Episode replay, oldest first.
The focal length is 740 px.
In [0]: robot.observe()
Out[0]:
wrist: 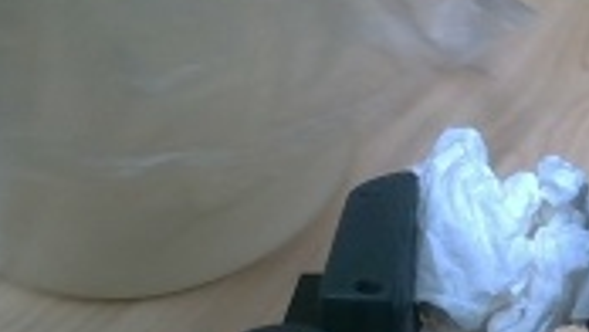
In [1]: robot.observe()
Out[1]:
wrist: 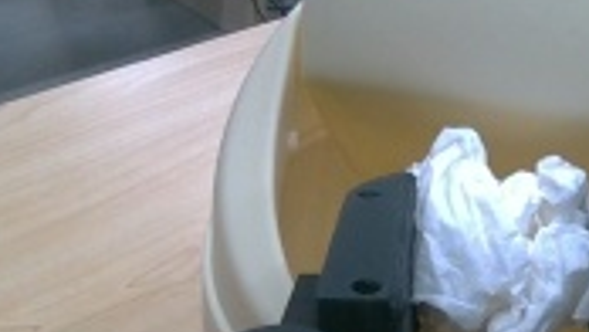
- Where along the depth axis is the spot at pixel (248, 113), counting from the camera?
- ~13.5 centimeters
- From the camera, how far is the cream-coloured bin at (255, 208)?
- ~12.6 centimeters
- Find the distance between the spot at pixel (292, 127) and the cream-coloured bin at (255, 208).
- ~1.8 centimeters
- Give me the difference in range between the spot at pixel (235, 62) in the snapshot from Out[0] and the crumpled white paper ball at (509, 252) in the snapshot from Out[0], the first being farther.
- ~5.6 centimeters
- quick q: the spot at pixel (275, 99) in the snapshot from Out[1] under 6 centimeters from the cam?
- no
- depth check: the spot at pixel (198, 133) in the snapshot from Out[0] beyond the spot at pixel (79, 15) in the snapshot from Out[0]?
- yes
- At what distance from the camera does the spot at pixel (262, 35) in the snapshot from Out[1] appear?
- ~54.5 centimeters
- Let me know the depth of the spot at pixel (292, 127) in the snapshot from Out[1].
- ~13.5 centimeters
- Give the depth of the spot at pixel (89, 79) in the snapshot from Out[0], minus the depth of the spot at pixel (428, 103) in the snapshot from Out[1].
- 3.4 centimeters
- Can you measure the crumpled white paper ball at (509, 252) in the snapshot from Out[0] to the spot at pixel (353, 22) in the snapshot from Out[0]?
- ~8.5 centimeters
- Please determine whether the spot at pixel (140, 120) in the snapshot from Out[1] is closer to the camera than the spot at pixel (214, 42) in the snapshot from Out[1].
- yes
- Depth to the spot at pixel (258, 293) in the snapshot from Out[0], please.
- ~20.7 centimeters
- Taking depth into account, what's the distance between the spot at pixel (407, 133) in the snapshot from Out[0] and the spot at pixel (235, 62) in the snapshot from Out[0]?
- ~11.2 centimeters
